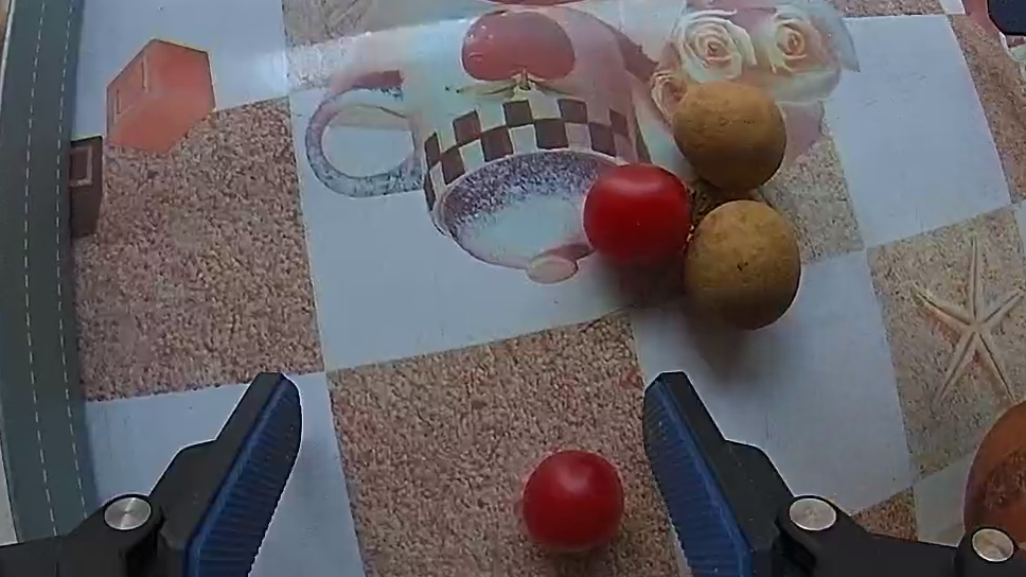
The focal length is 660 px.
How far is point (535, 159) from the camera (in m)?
0.144
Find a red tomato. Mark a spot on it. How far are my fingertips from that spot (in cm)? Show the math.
Where the fingertips would meet: pixel (469, 384), depth ≈ 13.1 cm
Red tomato: pixel (637, 209), depth ≈ 12.5 cm
Forward = object depth - fingertip depth = 12.5 - 13.1 = -0.6 cm
Right of the fingertips ≈ 3.3 cm
Down from the fingertips ≈ -3.6 cm
Distance = sqrt(forward^2 + right^2 + down^2) = sqrt((-0.6)^2 + 3.3^2 + (-3.6)^2) = 4.9 cm
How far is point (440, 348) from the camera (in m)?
0.134
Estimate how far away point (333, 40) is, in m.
0.151
